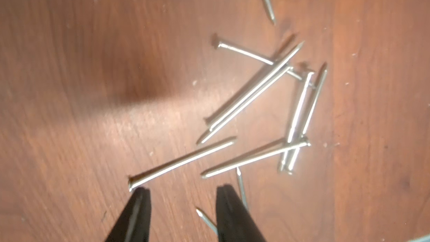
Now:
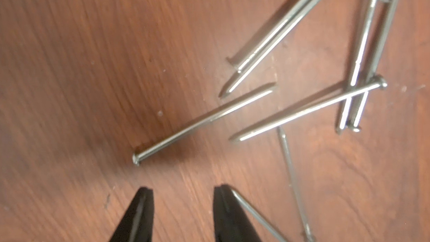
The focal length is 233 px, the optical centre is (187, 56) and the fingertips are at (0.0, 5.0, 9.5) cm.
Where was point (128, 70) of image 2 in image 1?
[132, 122]
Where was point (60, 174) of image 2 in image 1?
[69, 195]
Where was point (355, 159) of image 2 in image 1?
[290, 192]
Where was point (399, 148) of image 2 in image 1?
[321, 186]
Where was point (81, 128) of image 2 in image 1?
[91, 161]
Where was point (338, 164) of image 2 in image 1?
[278, 196]
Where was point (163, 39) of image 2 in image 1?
[159, 102]
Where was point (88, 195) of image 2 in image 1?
[90, 211]
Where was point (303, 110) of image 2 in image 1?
[255, 157]
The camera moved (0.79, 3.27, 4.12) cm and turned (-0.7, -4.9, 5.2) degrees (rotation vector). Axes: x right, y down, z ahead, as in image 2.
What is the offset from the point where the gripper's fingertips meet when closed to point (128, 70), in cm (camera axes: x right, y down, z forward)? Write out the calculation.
Match in image 1: (132, 122)
Lens distortion: small, but non-square pixels can throw off triangulation
Estimated depth: about 10.5 cm
Right of the camera = (x - centre x) * depth / focal length = (128 - 187) * 10.5 / 233 = -2.7 cm
Down from the camera = (y - centre y) * depth / focal length = (70 - 56) * 10.5 / 233 = 0.6 cm
From the fingertips = (right, down, depth) - fingertips = (-2.7, 0.6, 10.5) - (0.0, 5.0, 9.5) = (-2.7, -4.4, 1.0) cm
Is that point where the fingertips would close? no
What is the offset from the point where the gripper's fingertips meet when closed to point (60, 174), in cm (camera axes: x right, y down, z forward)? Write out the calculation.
Match in image 1: (69, 195)
Lens distortion: small
Without the rotation = (69, 195) rotated by (0.7, 4.9, -5.2) degrees = (106, 195)
Shift in x = 106 - 60 = 46 px
Pixels from centre = 106 - 187 = -81 px
Depth = (focal length * move right - pixels from centre * move ahead) / shift = (233 * 0.79 - (-81) * 4.12) / 46 = (184.07 - (-333.72)) / 46 = 517.79 / 46 = 11.3 cm
Right of the camera: about -6.2 cm
Down from the camera: about 5.4 cm
From the fingertips = (right, down, depth) - fingertips = (-6.2, 5.4, 11.3) - (0.0, 5.0, 9.5) = (-6.2, 0.4, 1.8) cm
Is that point where the fingertips would close? no
